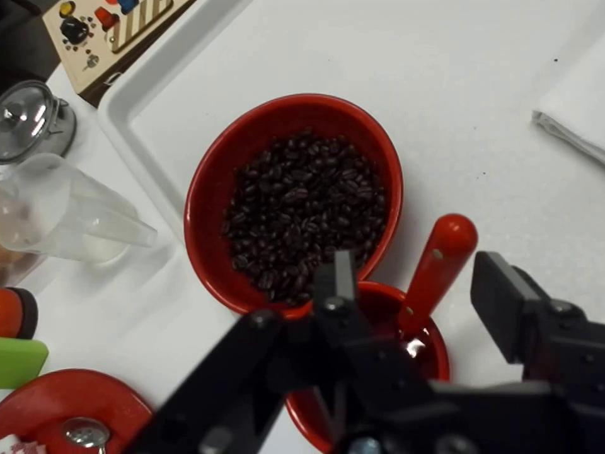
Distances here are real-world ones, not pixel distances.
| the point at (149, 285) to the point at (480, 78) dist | 12.7 inches |
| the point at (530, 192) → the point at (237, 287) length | 8.3 inches |
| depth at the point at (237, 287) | 12.9 inches |
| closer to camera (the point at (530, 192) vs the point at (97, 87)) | the point at (530, 192) |
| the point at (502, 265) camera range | 5.9 inches |
